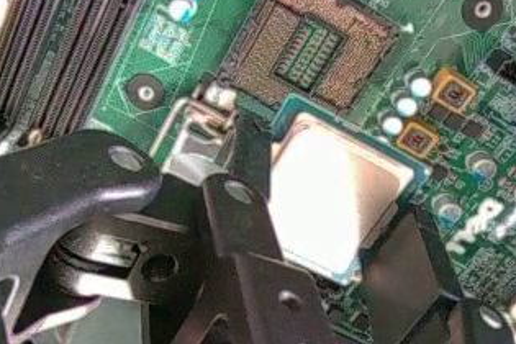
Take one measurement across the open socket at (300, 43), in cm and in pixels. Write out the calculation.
True span ≈ 4.1 cm
Endpoints: (251, 16), (368, 81)
Span in pixels = sqrt((368 - 251)^2 + (81 - 16)^2) = 134 px
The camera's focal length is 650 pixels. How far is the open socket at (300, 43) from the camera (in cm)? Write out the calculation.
Distance from the camera = focal length * true span / span in pixels = 650 * 4.1 / 134 = 19.9 cm
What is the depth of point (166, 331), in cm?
11.0
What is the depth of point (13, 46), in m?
0.195
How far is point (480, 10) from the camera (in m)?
0.194
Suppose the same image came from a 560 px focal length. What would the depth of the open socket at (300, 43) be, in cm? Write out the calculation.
Distance from the camera = focal length * true span / span in pixels = 560 * 4.1 / 134 = 17.1 cm
